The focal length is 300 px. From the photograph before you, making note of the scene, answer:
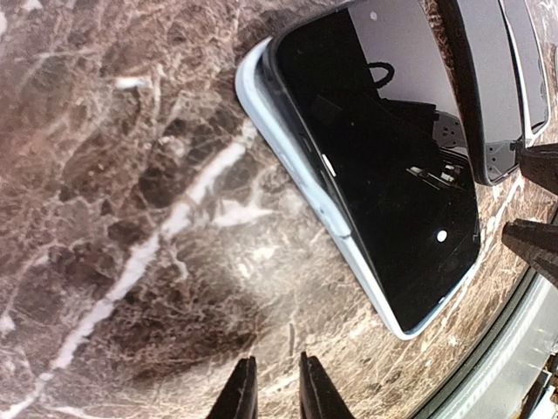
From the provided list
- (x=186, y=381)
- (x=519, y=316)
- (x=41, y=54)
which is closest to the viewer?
(x=41, y=54)

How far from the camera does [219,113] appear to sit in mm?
91

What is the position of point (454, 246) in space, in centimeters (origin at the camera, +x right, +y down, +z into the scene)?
(9.0, 1.8, 12.8)

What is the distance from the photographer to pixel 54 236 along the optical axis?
77 mm

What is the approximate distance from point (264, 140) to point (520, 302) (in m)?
0.317

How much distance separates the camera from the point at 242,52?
9.1cm

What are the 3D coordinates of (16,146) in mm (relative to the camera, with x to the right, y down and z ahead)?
(-79, -20, 67)

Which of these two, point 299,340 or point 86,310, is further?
point 299,340

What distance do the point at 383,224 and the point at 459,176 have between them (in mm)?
52

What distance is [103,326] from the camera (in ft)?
0.284

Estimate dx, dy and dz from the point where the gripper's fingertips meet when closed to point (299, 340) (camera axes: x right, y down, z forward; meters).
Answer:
(0.009, 0.001, 0.026)

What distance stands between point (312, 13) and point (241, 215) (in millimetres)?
81

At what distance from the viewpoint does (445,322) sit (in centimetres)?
16.4

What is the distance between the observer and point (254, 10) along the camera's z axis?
0.089 meters

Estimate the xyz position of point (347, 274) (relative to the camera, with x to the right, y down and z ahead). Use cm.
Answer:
(3.2, 2.7, 12.2)

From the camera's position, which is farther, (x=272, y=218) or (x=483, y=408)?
(x=483, y=408)

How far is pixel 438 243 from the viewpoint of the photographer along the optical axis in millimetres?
121

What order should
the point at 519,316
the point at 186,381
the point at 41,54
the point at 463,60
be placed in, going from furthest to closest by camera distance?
the point at 519,316 > the point at 463,60 > the point at 186,381 > the point at 41,54

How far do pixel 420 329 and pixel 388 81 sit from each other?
11.9 centimetres

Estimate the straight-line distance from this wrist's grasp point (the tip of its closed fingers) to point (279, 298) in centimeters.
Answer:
2.8

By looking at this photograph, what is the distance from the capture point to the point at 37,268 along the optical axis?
0.075 m

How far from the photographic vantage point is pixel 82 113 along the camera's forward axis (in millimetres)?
75

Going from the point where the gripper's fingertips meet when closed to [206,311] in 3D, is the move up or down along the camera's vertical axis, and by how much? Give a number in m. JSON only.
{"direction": "up", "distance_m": 0.019}

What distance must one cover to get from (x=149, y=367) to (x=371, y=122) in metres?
0.117

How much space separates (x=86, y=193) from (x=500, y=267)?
0.268 meters

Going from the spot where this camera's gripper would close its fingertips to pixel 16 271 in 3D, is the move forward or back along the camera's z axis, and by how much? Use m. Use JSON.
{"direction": "back", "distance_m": 0.020}
